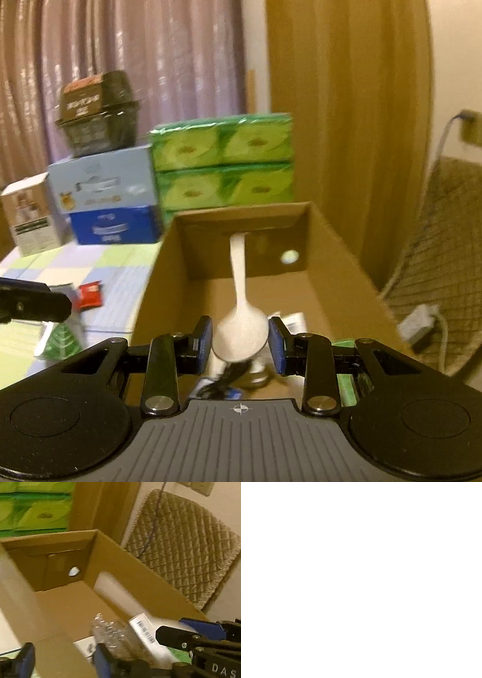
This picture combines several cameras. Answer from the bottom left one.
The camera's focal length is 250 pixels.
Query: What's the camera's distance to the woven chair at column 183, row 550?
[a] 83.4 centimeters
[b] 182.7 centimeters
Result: a
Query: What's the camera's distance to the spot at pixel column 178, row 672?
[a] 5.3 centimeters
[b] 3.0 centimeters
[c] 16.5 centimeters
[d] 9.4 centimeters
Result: d
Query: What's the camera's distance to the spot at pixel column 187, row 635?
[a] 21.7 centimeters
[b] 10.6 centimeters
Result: a
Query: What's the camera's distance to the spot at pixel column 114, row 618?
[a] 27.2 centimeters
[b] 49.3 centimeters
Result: b
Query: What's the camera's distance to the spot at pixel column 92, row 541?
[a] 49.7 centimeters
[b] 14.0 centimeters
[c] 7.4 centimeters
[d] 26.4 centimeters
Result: a
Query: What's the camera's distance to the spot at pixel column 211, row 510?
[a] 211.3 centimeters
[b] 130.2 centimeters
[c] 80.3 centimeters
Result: c
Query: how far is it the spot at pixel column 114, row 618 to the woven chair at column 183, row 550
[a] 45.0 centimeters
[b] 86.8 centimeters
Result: a
